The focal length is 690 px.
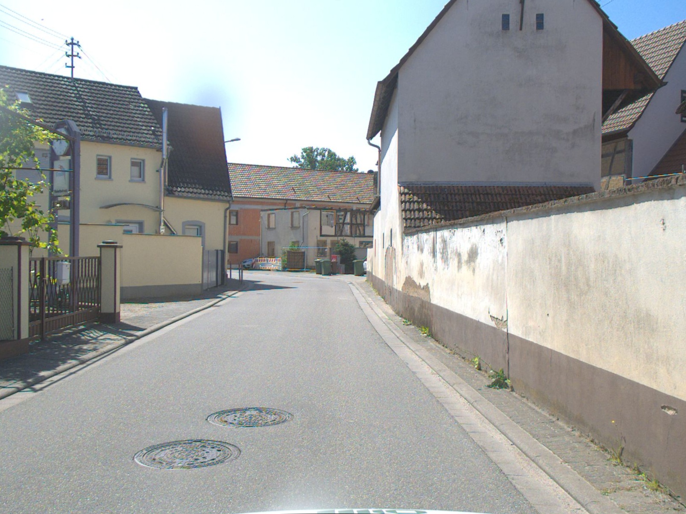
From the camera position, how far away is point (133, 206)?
2984 cm

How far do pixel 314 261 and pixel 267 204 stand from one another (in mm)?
13317

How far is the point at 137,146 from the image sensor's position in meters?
29.7

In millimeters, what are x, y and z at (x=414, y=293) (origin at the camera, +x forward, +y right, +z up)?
(14933, 1535, -743)

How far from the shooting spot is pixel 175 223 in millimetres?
31179

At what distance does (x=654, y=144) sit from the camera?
93.3 feet

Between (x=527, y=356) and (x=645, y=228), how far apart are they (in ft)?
9.31

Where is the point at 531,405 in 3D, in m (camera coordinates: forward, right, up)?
(6.90, 1.87, -1.41)

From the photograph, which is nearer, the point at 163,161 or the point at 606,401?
the point at 606,401

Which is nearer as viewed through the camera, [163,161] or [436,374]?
[436,374]

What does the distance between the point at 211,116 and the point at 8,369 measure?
2814cm

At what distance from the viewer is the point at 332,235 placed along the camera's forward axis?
61.7 m

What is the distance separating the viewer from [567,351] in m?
6.20

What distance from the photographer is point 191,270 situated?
2547 cm

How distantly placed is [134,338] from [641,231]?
34.1ft

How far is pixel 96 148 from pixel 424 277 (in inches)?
786

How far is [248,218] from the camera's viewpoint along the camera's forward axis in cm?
7023

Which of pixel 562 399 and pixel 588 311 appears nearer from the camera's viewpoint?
pixel 588 311

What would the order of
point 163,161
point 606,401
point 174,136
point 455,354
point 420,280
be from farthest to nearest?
point 174,136 → point 163,161 → point 420,280 → point 455,354 → point 606,401

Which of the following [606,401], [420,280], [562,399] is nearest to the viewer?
[606,401]

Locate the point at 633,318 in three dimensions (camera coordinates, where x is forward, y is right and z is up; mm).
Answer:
(4935, 2058, -415)

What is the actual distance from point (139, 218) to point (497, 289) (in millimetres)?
24200

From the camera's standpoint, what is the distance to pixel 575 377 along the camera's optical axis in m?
6.01
